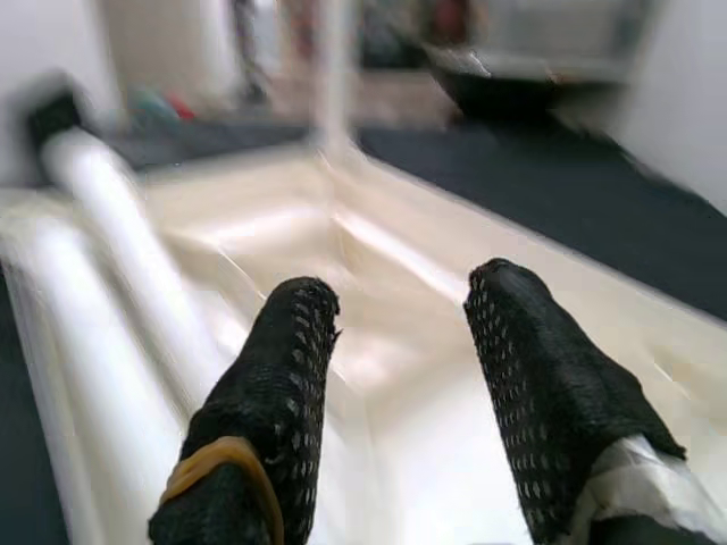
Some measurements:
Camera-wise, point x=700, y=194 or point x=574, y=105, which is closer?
point x=700, y=194
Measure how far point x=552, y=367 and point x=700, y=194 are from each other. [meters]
0.615 meters
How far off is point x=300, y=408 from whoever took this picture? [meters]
0.063 meters
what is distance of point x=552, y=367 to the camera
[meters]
0.064 meters
